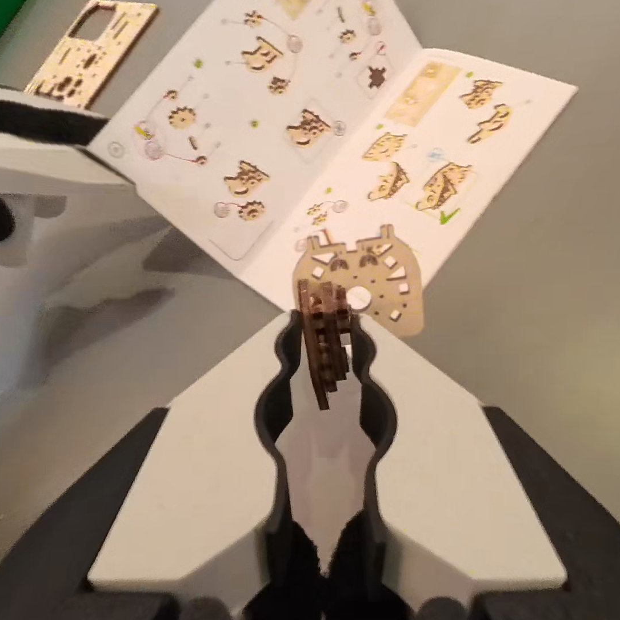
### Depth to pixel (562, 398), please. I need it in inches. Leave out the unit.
7

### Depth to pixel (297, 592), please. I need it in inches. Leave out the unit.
7

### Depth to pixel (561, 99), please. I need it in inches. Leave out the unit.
9

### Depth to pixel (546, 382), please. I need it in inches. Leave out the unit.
7

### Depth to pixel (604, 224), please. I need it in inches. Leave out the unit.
8

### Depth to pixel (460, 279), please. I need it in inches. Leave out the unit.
8

